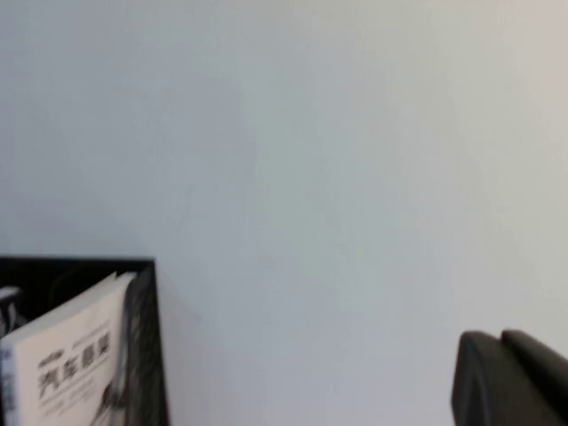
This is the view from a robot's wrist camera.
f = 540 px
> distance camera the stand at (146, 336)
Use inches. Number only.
23.4
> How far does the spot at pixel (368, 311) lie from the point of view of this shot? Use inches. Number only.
23.3
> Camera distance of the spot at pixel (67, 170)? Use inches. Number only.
23.0
